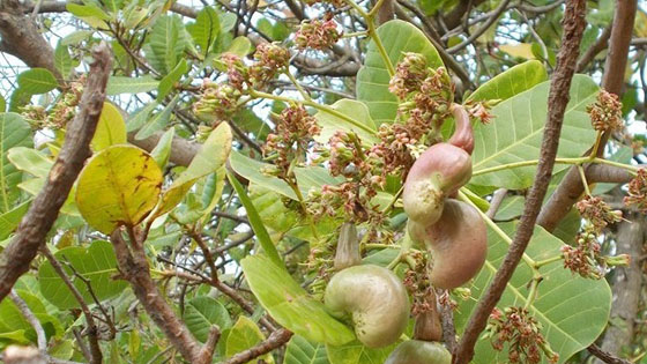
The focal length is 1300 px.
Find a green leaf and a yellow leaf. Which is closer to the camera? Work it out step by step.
Green leaf: pixel (551, 307), depth: about 64.3 cm
Yellow leaf: pixel (118, 187), depth: about 54.9 cm
Comparison: 54.9 < 64.3
Closer: yellow leaf
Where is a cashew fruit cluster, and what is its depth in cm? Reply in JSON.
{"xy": [444, 212], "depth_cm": 53.8}
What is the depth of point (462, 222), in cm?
53.5
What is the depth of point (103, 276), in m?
0.749
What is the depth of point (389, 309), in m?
0.541
